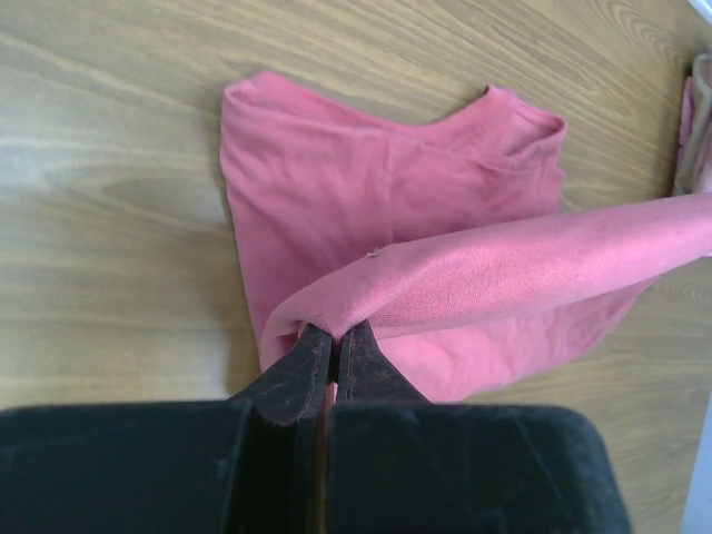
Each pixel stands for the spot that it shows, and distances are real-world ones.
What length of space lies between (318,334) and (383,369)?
0.097 ft

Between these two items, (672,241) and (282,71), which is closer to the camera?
(672,241)

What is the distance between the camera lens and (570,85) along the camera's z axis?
0.37 m

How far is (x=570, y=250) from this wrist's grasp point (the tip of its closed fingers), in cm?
9.9

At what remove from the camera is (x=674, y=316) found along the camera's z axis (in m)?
0.53

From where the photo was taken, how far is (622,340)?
474 mm

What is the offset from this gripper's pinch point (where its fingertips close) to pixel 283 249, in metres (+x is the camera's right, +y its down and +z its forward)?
(-0.037, -0.030, 0.099)

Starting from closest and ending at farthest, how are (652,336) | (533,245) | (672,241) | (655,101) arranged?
(533,245) < (672,241) < (655,101) < (652,336)

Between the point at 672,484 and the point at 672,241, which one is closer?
the point at 672,241

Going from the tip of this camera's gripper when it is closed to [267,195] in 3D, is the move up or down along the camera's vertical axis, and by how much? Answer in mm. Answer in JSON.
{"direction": "up", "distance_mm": 59}

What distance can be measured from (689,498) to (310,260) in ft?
2.40

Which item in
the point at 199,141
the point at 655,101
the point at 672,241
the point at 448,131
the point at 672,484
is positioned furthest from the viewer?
the point at 672,484

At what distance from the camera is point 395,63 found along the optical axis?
27.7 cm

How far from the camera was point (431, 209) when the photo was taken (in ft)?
0.98

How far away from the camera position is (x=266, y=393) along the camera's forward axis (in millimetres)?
80

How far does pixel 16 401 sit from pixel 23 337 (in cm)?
3.0

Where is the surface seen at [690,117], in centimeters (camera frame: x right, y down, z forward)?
(35.8, -16.8, 46.5)

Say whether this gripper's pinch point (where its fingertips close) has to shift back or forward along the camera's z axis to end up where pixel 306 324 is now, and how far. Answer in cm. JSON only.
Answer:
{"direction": "back", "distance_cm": 2.1}

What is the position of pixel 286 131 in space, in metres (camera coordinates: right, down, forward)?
(-0.039, -0.076, 0.235)

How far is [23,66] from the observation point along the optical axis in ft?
0.60

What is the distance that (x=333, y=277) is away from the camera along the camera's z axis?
0.14 metres

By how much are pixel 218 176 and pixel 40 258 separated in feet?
0.29

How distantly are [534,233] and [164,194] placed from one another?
17.6 centimetres

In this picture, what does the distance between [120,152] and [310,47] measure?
11.9 cm

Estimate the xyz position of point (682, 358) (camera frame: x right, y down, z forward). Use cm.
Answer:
(42.0, 11.1, 55.9)

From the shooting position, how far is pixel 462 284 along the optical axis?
15.7 centimetres

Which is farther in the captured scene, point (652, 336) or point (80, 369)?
point (652, 336)
